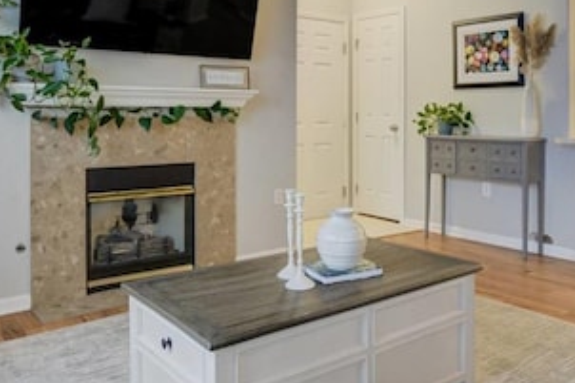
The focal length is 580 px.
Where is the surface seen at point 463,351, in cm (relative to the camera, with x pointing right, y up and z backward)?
(71, -63, -237)

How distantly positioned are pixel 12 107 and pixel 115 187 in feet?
2.46

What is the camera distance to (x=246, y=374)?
5.75 feet

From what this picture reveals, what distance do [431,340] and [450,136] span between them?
301cm

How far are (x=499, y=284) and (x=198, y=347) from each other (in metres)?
2.65

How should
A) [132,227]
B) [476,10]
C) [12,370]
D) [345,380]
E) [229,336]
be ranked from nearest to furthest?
[229,336] → [345,380] → [12,370] → [132,227] → [476,10]

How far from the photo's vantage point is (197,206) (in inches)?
156

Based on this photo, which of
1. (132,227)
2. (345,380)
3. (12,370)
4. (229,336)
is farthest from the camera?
(132,227)

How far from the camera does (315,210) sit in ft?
20.1

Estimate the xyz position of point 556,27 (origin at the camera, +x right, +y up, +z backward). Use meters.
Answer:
(2.12, 1.28, -4.28)

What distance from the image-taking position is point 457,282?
91.5 inches

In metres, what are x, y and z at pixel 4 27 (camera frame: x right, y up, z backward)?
(-1.57, 0.92, -3.23)

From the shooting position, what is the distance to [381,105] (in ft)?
19.3

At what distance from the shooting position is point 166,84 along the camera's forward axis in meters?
3.78

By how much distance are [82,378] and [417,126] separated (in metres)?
3.76

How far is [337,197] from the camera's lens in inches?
247

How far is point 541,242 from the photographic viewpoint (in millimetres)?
4602

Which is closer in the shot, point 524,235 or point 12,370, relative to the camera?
point 12,370

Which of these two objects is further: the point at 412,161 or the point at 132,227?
the point at 412,161

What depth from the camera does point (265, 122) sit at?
4246 millimetres

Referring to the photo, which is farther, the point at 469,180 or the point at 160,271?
the point at 469,180

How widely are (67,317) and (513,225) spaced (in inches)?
137

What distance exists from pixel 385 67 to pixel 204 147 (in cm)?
259
